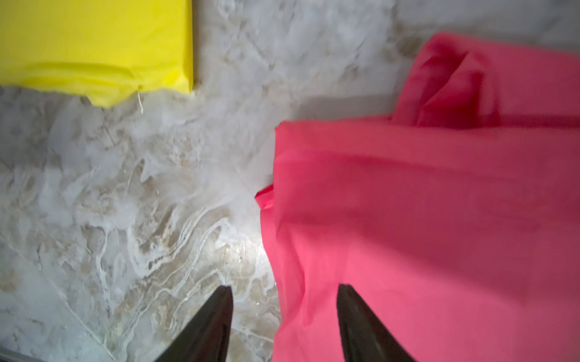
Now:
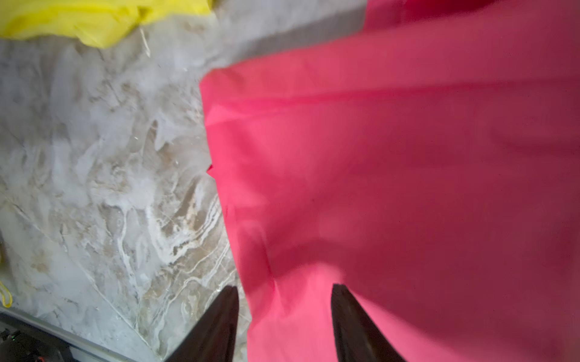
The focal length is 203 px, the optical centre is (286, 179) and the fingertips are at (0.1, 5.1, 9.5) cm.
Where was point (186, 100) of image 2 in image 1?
[169, 146]
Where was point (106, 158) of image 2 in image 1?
[95, 186]
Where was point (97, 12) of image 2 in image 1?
[106, 85]
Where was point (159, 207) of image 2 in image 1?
[139, 227]
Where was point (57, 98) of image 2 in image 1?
[56, 135]
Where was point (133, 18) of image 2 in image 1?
[133, 90]
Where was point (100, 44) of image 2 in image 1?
[105, 105]
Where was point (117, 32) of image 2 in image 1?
[120, 98]
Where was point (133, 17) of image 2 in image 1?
[133, 89]
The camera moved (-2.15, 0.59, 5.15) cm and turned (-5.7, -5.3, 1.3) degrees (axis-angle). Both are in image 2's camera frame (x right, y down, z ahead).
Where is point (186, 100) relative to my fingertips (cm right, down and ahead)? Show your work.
Same point in image 1: (169, 146)
Lens distortion: small
Without the rotation = (169, 146) rotated by (5.7, 5.3, -1.3) degrees = (190, 129)
Disparity in y = 129 − 100 = 29 px
Pixels from centre = 129 − 179 = -50 px
Depth = (focal length × move down − pixels from centre × move ahead) / disparity = (203 × 0.59 − (-50) × 5.15) / 29 = (119.77 − (-257.5)) / 29 = 377.27 / 29 = 13.0 cm
Right of the camera ≈ -6.4 cm
Down from the camera ≈ -4.8 cm
From the fingertips = (right, down, depth) − fingertips = (-6.4, -4.8, 13.0) − (0.1, 5.1, 9.5) = (-6.5, -9.9, 3.5) cm
Between the fingers? no
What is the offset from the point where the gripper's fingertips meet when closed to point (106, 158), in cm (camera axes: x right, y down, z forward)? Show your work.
Same point in image 1: (95, 186)
Lens distortion: small
Without the rotation = (95, 186) rotated by (5.7, 5.3, -1.3) degrees = (128, 170)
Disparity in x = 128 − 106 = 22 px
Pixels from centre = 128 − 286 = -158 px
Depth = (focal length × move right − pixels from centre × move ahead) / disparity = (203 × (-2.15) − (-158) × 5.15) / 22 = (-436.45 − (-813.7)) / 22 = 377.25 / 22 = 17.1 cm
Right of the camera = (x − centre x) × depth / focal length = (106 − 286) × 17.1 / 203 = -15.2 cm
Down from the camera = (y − centre y) × depth / focal length = (158 − 179) × 17.1 / 203 = -1.8 cm
From the fingertips = (right, down, depth) − fingertips = (-15.2, -1.8, 17.1) − (0.1, 5.1, 9.5) = (-15.3, -6.9, 7.6) cm
Between the fingers? no
